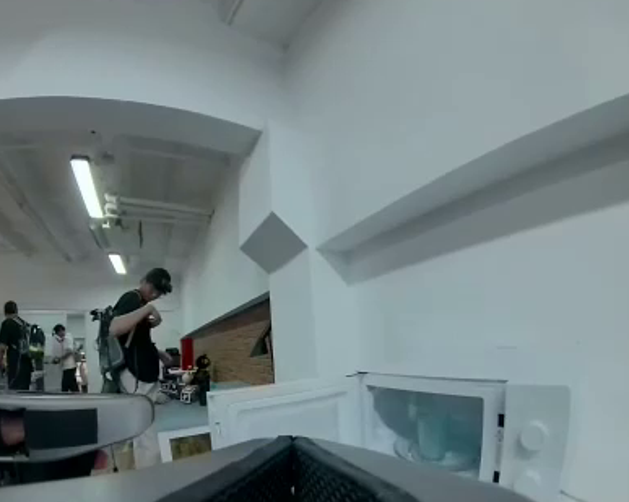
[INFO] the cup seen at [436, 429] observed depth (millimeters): 414
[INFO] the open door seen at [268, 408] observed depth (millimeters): 409
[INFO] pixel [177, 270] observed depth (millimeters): 4834
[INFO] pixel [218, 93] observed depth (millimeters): 1190
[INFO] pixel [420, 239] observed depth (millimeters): 814
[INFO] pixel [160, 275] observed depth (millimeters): 1673
